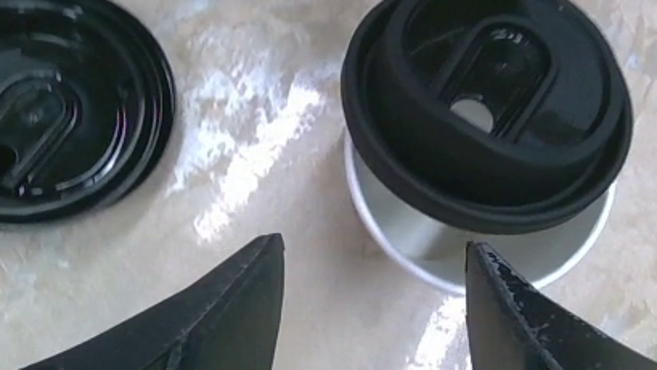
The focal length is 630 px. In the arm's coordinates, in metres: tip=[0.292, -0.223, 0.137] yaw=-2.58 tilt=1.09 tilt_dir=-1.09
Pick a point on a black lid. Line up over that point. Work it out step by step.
Black lid: pixel (31, 97)
Going straight down, the gripper lands at: (336, 274)
Offset right in the image ≈ -0.118 m
Offset up in the image ≈ 0.062 m
Image right, in the arm's axes = (cos(yaw), sin(yaw)) = (cos(-2.58), sin(-2.58)) = (-0.846, -0.533)
Image up, in the arm's axes = (-sin(yaw), cos(yaw)) = (0.533, -0.846)
Move = offset right × image right + offset up × image up = -0.118 × (-0.846, -0.533) + 0.062 × (0.533, -0.846) = (0.133, 0.010) m
New position = tip + move = (0.292, -0.223) + (0.133, 0.010) = (0.425, -0.213) m
Length of the move = √(0.133² + 0.010²) = 0.133 m
Lined up to begin with (within 0.02 m)? 0.133 ≥ 0.02, so no
